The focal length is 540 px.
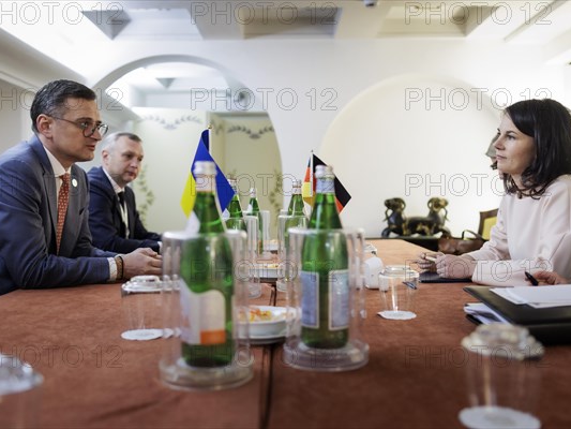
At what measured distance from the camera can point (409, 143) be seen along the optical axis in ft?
19.7

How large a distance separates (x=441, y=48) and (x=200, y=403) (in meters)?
5.48

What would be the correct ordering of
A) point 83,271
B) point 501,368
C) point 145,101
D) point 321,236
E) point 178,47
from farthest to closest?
point 145,101 → point 178,47 → point 83,271 → point 321,236 → point 501,368

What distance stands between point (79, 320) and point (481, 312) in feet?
2.98

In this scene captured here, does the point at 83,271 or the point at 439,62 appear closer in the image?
the point at 83,271

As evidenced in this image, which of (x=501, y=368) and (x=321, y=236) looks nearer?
(x=501, y=368)

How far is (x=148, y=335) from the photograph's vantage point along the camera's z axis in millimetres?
1114

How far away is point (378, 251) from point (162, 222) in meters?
6.31

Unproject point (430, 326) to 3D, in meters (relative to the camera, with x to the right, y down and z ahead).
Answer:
(0.32, 0.25, 1.18)

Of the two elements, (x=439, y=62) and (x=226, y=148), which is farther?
(x=226, y=148)

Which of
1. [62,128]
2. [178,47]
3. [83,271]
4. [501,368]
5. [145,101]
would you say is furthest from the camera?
[145,101]

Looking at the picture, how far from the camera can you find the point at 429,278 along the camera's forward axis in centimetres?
180

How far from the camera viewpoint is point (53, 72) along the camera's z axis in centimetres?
516

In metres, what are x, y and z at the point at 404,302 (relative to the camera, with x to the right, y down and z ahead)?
(0.30, 0.22, 1.34)

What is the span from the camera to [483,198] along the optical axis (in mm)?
5994

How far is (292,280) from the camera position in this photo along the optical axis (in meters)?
0.98

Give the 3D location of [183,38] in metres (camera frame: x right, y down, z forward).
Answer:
(-1.03, -1.78, 5.47)

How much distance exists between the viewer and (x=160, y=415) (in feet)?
2.31

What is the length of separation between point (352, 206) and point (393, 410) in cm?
528

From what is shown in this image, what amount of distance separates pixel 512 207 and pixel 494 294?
43.7 inches

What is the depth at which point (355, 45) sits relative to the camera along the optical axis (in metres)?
5.55

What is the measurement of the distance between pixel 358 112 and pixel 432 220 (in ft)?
4.75

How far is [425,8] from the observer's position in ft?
15.9
